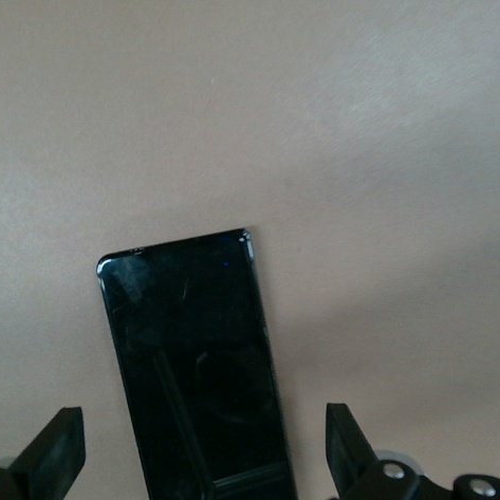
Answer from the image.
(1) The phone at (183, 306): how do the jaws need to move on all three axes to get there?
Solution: Left by 12 mm; up by 38 mm; forward by 26 mm.
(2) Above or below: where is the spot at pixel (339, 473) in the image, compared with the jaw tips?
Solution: Below.
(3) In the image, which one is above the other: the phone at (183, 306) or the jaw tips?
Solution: The phone at (183, 306).
